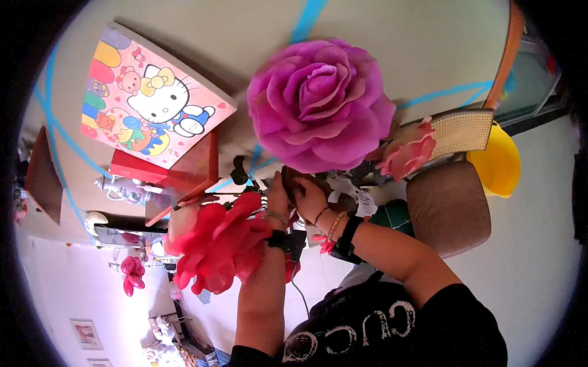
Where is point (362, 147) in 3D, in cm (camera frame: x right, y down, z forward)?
(7.6, -6.0, 21.6)

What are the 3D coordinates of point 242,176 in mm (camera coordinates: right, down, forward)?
(-174, -61, 553)

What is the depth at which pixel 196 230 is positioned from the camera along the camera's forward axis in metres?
0.206

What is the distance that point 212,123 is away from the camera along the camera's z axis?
0.308 m

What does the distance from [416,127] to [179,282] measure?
1.825 feet

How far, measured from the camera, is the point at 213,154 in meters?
0.323

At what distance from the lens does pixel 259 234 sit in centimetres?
26.9

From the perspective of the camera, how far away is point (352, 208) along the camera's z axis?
53.1 centimetres

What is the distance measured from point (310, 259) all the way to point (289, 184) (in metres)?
1.110

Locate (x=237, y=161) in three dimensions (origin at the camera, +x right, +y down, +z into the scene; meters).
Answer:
(-0.197, -0.112, 0.568)

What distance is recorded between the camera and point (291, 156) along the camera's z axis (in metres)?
0.241

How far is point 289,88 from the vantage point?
0.198m

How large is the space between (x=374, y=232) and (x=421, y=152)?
206 mm

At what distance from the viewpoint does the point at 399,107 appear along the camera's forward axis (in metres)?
0.432

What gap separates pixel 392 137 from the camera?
1.350ft

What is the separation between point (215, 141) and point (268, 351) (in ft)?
1.271
